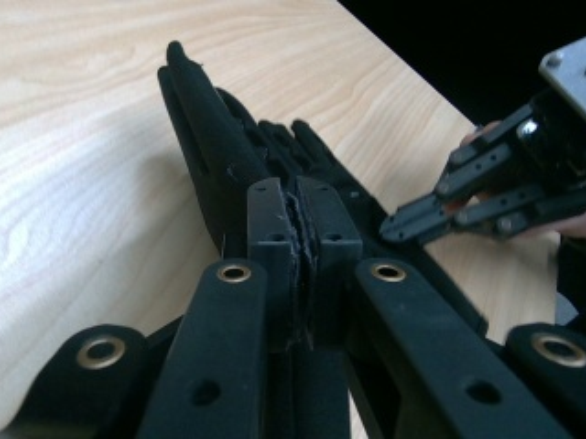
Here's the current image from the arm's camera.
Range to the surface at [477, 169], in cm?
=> 25
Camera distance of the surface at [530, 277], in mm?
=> 345
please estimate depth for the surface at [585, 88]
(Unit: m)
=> 0.19
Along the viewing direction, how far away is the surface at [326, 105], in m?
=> 0.33
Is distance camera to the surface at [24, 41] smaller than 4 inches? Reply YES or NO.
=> NO
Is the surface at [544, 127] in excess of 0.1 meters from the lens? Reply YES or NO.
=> YES
